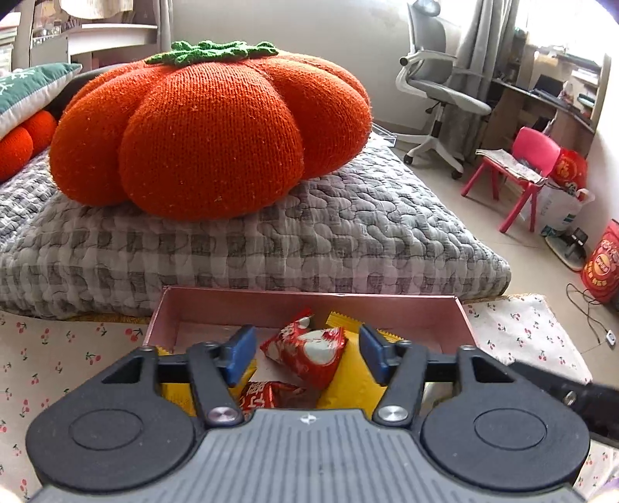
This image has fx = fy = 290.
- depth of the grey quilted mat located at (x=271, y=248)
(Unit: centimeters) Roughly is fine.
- 24 cm
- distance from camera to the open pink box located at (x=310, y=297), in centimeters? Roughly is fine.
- 22 cm
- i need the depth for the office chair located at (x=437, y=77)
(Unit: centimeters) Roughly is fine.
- 142 cm
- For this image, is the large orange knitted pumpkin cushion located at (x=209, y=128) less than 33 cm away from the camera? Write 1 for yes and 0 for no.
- 1
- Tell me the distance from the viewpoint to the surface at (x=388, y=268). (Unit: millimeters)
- 263 mm
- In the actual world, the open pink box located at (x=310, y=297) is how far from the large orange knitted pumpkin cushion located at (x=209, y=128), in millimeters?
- 143 mm
